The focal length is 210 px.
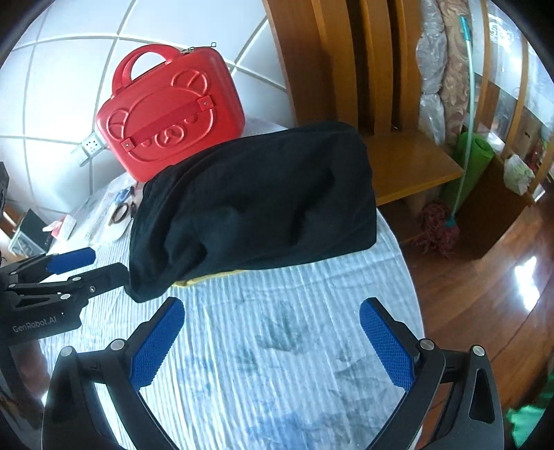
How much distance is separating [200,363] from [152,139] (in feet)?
1.340

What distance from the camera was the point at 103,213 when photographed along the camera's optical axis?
17.61 inches

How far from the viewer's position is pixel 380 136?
65.4 centimetres

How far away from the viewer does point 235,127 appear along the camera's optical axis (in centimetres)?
39.6

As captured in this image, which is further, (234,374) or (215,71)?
(215,71)

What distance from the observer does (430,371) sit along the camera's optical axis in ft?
0.155

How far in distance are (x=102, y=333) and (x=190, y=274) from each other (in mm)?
244

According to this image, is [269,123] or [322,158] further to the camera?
[269,123]

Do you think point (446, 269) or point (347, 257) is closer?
point (347, 257)

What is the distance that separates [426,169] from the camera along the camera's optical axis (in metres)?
0.527

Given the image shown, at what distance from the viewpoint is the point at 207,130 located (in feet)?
1.243

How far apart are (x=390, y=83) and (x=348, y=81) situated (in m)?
0.178

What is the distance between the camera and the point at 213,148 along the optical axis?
272 millimetres

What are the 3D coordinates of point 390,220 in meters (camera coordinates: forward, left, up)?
(0.939, -0.570, 0.076)

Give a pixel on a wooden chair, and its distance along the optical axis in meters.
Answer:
[346, 62], 0.440 meters

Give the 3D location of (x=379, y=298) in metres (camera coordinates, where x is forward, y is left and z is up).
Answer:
(0.216, -0.121, -0.072)

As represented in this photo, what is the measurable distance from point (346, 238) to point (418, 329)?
138 millimetres

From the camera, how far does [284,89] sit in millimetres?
635
